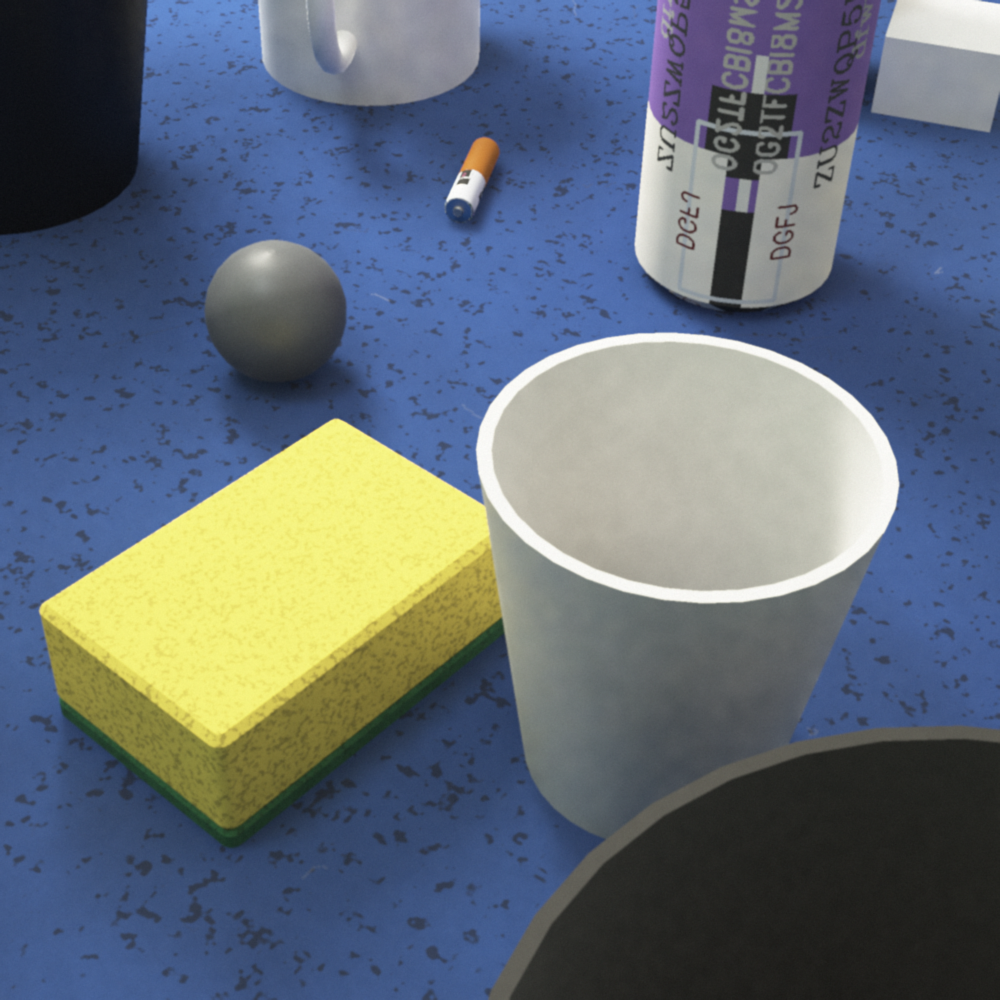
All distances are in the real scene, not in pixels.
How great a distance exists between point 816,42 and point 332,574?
21.8 cm

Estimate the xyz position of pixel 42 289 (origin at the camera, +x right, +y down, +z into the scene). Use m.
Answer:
(-0.151, -0.069, 0.551)

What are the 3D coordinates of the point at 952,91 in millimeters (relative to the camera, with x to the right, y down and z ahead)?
(174, -157, 643)

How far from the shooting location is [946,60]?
636mm

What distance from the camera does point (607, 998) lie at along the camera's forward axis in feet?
0.97

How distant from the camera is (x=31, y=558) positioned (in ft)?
1.49

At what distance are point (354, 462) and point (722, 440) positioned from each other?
0.10 meters

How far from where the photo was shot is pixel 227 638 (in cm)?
38.0

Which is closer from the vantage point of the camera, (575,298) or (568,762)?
(568,762)

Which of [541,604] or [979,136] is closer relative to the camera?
[541,604]

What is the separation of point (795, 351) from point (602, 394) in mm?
170

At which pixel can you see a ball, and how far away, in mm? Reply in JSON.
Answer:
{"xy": [275, 311], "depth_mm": 486}

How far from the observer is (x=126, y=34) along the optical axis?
0.55 m

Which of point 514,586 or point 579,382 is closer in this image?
point 514,586

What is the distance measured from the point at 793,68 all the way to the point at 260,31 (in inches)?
11.38

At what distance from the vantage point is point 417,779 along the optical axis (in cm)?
39.9

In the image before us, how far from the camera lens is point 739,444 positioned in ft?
1.27

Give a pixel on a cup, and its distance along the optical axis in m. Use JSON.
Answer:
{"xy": [679, 512], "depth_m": 0.403}

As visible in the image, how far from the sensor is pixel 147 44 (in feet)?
2.25
